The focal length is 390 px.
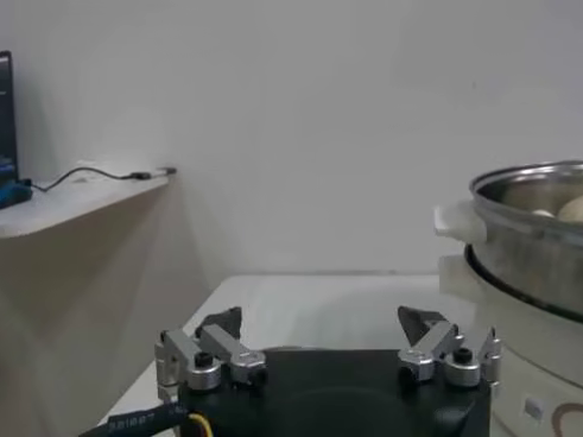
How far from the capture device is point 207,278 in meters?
0.83

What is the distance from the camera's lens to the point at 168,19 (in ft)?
2.30

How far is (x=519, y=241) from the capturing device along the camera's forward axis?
294 millimetres

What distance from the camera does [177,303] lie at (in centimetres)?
86.6

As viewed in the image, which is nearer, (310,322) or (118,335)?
(310,322)

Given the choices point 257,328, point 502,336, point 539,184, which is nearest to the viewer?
point 502,336

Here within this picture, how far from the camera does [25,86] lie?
0.81 metres

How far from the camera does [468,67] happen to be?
23.69 inches

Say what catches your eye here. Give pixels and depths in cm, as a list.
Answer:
- steamer (582, 257): 25.3 cm

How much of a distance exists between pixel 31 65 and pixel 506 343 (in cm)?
94.5

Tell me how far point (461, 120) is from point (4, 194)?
0.71 metres

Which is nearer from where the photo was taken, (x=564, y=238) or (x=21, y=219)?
(x=564, y=238)

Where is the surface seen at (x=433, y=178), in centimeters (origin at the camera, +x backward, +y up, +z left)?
(-66.2, 6.8, -24.4)

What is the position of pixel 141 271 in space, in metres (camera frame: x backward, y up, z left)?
(-0.865, -0.116, 0.330)

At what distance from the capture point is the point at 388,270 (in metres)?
0.73

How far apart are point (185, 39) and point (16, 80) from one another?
0.40 meters

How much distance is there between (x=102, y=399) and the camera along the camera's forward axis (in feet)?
3.31

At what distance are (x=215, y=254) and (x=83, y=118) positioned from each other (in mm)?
384
